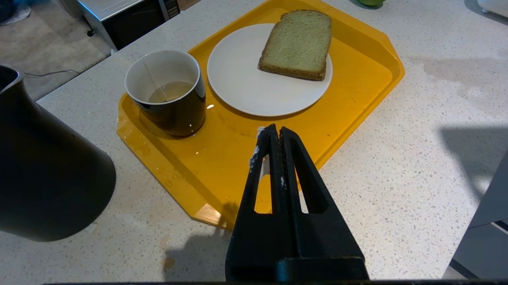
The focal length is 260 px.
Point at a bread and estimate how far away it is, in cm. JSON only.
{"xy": [297, 43], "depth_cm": 42.3}
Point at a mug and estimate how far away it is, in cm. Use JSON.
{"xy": [166, 93], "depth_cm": 36.0}
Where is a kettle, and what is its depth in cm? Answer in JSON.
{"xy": [44, 166], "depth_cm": 24.2}
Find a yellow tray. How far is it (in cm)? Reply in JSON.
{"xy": [357, 75], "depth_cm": 43.3}
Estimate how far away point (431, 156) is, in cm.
36.0
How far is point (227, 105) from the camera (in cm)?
40.2
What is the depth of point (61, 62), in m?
1.58
